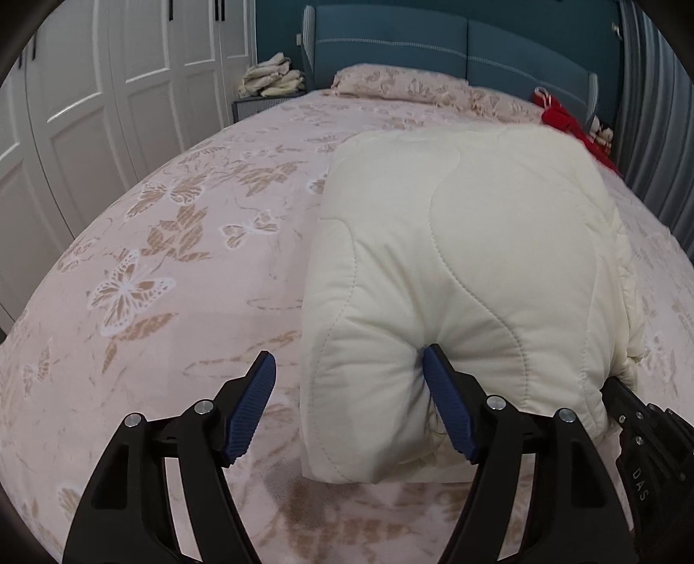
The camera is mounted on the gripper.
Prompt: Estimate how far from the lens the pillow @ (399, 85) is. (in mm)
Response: 949 millimeters

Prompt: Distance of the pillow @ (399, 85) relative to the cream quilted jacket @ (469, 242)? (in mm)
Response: 1225 millimeters

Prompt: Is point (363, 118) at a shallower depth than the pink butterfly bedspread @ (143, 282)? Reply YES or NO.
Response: NO

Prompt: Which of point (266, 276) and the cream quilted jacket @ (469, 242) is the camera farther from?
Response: point (266, 276)

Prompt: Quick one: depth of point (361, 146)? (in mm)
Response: 183 millimeters

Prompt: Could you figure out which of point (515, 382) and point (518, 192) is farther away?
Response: point (518, 192)

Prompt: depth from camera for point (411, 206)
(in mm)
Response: 120 millimeters

